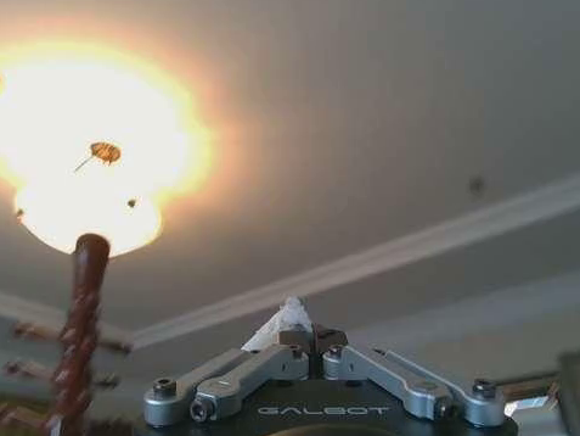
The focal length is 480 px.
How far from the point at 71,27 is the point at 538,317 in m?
3.30

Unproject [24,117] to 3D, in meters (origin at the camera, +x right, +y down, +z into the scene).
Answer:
(-1.142, -0.433, 2.030)

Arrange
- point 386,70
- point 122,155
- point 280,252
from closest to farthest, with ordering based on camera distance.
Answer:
point 386,70
point 122,155
point 280,252

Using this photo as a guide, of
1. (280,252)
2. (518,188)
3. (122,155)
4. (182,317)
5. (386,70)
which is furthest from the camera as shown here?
(182,317)

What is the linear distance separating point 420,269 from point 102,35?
88.95 inches

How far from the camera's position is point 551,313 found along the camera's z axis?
3.29m

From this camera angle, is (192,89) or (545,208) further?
(545,208)

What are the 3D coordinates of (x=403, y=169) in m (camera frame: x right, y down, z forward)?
(0.567, -0.241, 2.407)

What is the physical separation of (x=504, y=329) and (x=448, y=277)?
2.235 ft

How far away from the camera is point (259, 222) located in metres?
2.78

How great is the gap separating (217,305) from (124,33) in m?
2.46

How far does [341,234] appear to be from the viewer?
292.0 cm

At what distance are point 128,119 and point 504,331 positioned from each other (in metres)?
2.90

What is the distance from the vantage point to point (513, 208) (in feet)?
8.82

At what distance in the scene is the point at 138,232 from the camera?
205.3cm

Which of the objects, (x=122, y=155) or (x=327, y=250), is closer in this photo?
(x=122, y=155)

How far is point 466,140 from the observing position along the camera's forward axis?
223.5cm

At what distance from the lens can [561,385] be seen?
306.0cm

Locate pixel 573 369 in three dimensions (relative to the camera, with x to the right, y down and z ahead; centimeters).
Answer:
(183.8, 98.3, 306.5)

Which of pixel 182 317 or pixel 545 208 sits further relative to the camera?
pixel 182 317

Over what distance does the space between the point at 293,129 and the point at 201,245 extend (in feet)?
3.82

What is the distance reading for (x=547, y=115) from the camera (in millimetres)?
2117

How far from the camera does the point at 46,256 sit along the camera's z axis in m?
3.07
